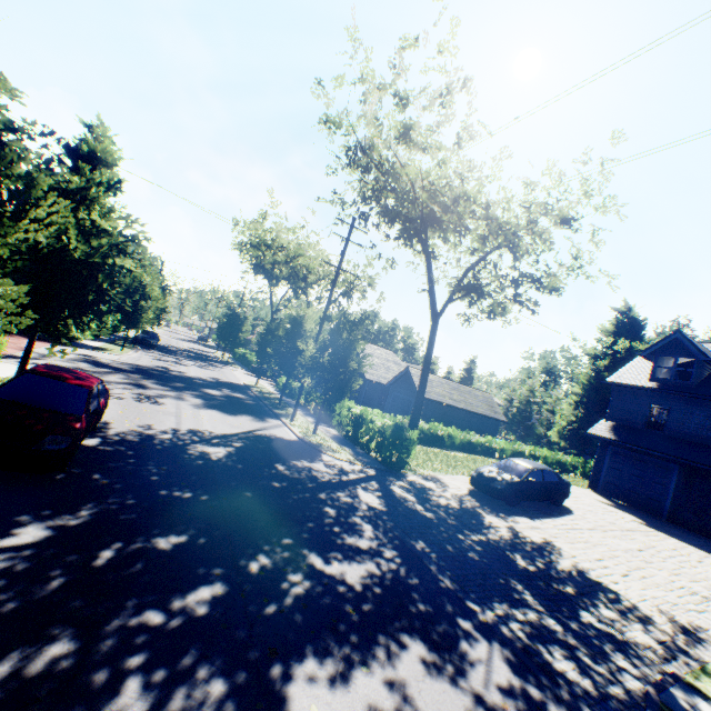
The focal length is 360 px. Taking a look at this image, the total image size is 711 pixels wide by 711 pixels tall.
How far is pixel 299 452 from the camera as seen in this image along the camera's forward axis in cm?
1427

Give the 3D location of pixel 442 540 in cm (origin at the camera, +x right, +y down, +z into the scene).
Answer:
(237, 502, 966)

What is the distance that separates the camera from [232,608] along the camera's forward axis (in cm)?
510

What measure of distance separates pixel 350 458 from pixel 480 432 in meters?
22.7

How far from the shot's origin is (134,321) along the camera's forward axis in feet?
89.2

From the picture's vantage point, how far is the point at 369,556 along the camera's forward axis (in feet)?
25.4

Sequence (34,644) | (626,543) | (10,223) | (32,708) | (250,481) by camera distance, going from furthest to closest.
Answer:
(626,543)
(250,481)
(10,223)
(34,644)
(32,708)

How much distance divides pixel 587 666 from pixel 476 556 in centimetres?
328

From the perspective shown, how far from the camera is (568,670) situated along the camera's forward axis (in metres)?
5.91

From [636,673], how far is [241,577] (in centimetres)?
722

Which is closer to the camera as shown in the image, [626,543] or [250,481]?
[250,481]

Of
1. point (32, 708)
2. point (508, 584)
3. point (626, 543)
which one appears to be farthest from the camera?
point (626, 543)

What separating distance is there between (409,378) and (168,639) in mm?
29941

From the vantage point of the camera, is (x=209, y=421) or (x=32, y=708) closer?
(x=32, y=708)

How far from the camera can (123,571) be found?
518 centimetres

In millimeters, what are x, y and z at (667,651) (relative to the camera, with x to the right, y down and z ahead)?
(6523, 6197, 7441)

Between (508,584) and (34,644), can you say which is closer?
(34,644)

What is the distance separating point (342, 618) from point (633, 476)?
22451mm

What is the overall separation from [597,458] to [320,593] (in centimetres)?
2304

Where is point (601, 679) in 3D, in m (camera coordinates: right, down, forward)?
(4.10, 5.40, 5.93)

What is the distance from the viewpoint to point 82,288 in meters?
10.1

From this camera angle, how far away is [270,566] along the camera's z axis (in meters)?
6.35

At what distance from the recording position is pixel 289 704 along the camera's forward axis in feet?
13.0
